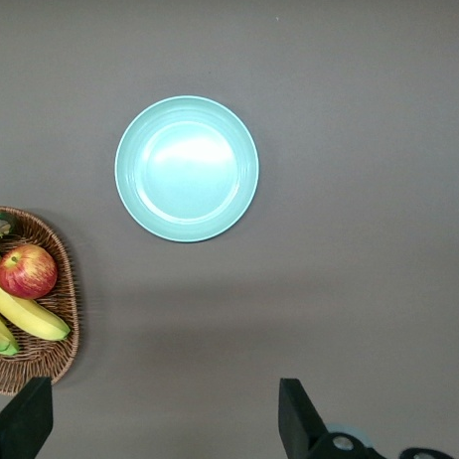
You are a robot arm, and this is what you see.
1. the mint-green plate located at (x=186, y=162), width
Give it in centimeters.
About 19.8 cm.
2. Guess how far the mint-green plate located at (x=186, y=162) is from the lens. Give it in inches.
Estimated at 21.3 in.
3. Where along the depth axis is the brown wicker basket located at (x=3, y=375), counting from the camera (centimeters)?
The depth is 57.5 cm.
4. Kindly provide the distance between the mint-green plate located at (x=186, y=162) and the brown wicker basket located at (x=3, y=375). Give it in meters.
I get 0.418 m.
